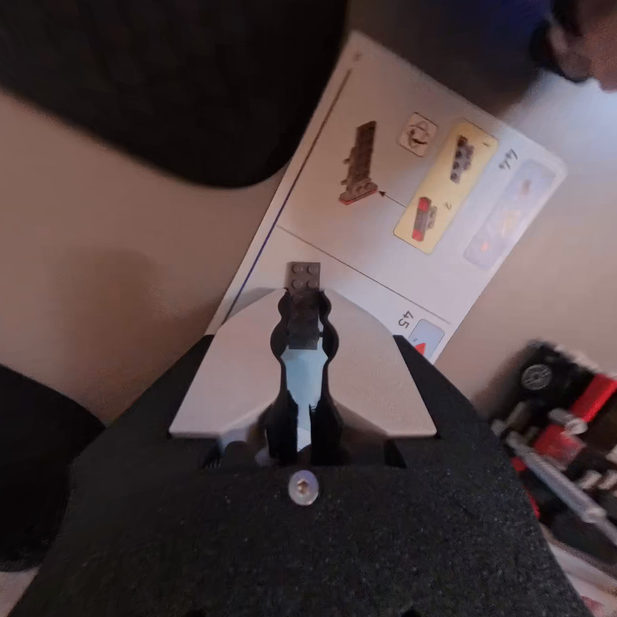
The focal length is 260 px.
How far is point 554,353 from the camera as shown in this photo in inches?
5.58

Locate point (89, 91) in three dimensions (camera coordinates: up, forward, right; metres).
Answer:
(0.095, 0.113, -0.096)

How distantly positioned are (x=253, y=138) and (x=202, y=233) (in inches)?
2.14

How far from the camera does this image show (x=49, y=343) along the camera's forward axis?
6.07 inches

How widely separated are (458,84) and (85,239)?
0.209 metres

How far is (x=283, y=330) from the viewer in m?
0.106

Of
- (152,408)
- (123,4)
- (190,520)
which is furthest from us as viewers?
(123,4)

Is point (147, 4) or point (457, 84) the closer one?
point (147, 4)

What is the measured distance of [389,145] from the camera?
5.21 inches

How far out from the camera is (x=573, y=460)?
0.117 meters

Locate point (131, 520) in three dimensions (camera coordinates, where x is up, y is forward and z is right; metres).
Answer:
(-0.037, 0.045, -0.031)

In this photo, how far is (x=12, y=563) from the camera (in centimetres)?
16.5

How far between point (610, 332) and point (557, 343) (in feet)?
0.100

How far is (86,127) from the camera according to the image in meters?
0.127

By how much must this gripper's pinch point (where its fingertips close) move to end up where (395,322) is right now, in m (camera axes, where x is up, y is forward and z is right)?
(-0.017, 0.006, 0.053)

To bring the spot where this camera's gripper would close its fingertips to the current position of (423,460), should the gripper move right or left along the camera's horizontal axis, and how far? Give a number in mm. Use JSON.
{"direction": "right", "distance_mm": 28}

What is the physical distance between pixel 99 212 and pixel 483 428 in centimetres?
19.2

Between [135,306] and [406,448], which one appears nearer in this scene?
[406,448]

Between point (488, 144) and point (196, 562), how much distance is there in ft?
0.618

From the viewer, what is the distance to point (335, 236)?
14.1cm

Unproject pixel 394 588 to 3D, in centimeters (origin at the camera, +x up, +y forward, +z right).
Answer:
(-4.2, 3.9, 1.3)

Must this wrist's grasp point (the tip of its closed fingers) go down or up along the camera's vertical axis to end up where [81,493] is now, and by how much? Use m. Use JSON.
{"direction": "down", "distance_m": 0.045}

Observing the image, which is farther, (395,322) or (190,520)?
(395,322)

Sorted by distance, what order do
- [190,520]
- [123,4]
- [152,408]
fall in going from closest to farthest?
1. [190,520]
2. [152,408]
3. [123,4]

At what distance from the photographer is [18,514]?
15.3 centimetres

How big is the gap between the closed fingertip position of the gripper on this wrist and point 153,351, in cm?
9.7

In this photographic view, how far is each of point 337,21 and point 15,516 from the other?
1.029 feet
